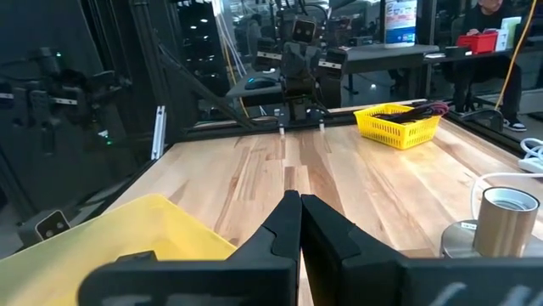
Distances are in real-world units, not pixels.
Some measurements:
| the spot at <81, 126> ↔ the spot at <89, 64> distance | 197.7 cm |
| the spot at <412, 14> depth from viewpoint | 102.3 cm |
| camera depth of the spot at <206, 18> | 333.8 cm |
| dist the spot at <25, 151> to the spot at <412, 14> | 290.9 cm |
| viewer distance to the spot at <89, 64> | 233.5 cm |
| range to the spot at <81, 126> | 79.8 cm |
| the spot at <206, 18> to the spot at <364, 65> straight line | 291.0 cm |
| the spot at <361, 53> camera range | 112.5 cm |
